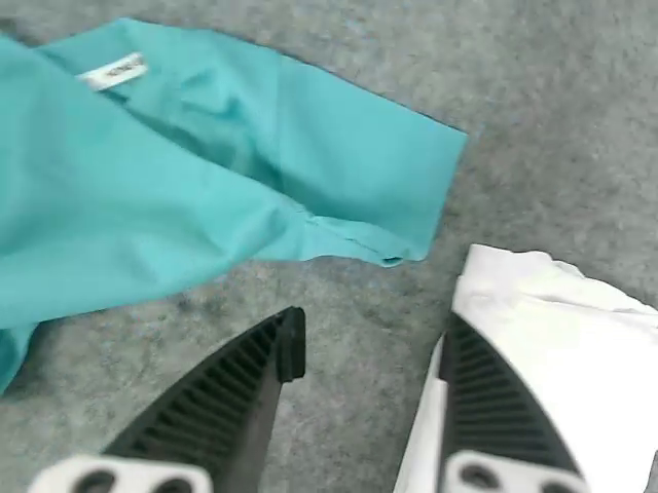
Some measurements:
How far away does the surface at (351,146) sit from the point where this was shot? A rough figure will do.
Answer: 24 centimeters.
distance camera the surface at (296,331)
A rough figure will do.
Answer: 13 centimeters.
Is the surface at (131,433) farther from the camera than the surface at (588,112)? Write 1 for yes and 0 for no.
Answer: 0
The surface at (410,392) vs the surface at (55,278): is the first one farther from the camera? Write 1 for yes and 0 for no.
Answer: 1
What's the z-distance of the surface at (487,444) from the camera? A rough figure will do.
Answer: 8 centimeters.
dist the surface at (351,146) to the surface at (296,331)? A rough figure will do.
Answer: 14 centimeters.
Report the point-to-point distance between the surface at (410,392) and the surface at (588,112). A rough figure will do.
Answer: 19 centimeters.
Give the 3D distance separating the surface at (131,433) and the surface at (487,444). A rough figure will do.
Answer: 6 centimeters.
